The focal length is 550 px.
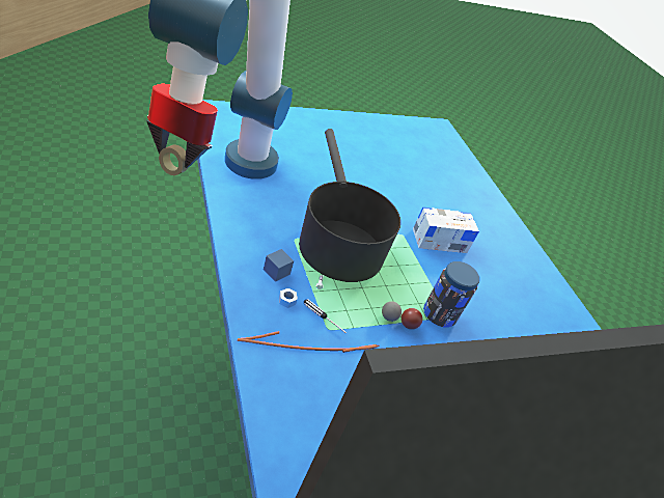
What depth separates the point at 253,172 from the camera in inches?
51.88

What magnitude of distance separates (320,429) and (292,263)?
34.3 cm

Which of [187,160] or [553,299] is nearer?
[187,160]

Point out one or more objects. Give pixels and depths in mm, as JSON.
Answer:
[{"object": "ball", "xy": [412, 319], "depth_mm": 1073}, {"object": "pot", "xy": [348, 221], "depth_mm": 1289}, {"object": "box", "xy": [445, 230], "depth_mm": 1265}, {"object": "nut", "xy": [287, 301], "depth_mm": 1056}]

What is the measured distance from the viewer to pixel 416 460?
0.533m

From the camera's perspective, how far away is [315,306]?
106.9 cm

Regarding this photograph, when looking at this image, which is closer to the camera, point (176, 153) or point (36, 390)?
point (176, 153)

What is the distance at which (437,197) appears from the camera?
147.1 cm

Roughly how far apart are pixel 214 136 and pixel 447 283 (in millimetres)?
736

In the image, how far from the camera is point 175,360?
72.34 inches

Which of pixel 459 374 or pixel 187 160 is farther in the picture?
pixel 187 160

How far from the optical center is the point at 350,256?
3.618ft

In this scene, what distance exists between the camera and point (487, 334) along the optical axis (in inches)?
45.09

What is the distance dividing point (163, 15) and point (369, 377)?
24.80 inches

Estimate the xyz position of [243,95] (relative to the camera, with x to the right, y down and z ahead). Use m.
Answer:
(-0.196, -0.338, 1.215)

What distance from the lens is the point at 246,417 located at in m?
0.880

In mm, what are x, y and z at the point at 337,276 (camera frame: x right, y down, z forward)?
(12, 57, 1144)

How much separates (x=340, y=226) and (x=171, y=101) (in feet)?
1.723
